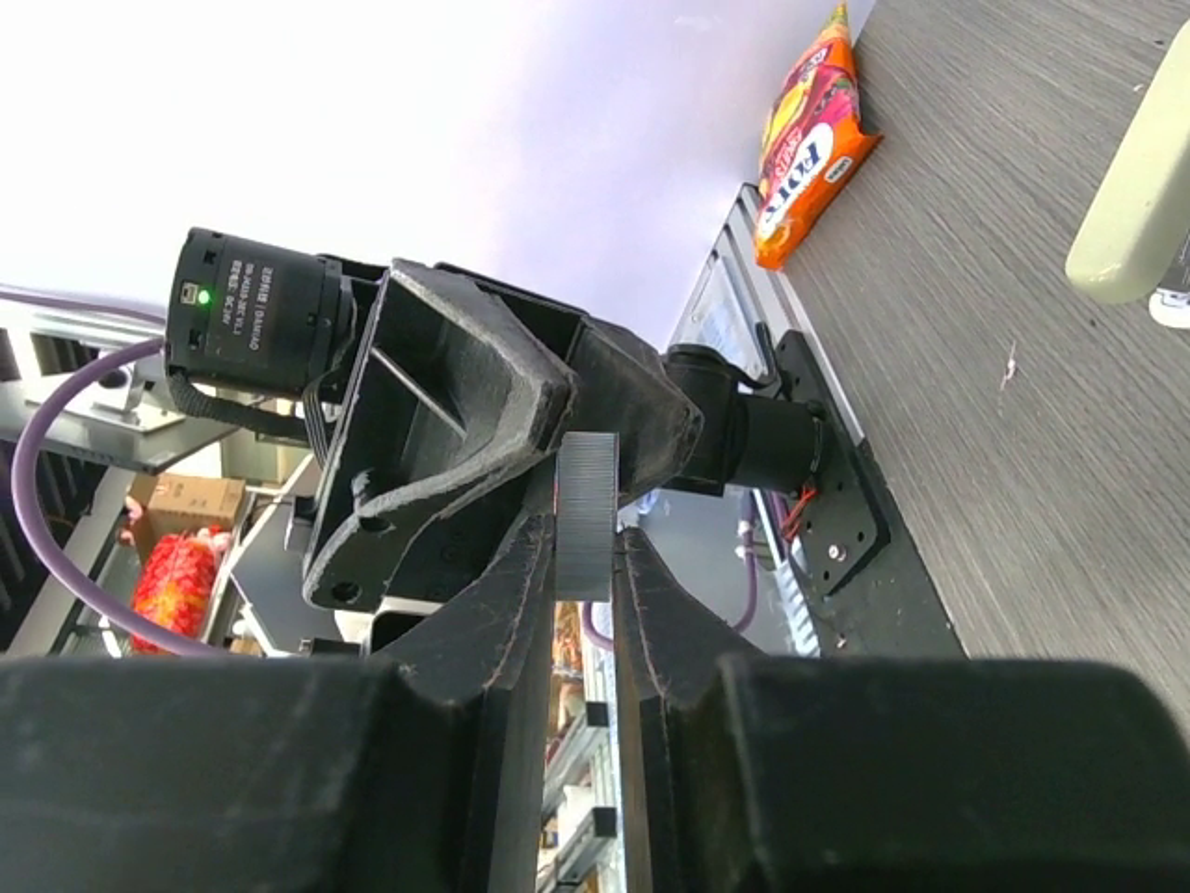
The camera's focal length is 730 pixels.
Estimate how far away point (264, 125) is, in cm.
60.5
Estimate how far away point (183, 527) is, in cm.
464.6
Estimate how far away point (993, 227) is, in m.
0.37
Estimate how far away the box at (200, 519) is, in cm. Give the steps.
True size ≈ 61.5 cm
Edge pixels: (140, 519), (237, 519)
Size in pixels = 237 − 140 = 97 px
Distance = focal length × true size ÷ size in pixels = 730 × 61.5 ÷ 97 = 462.8 cm
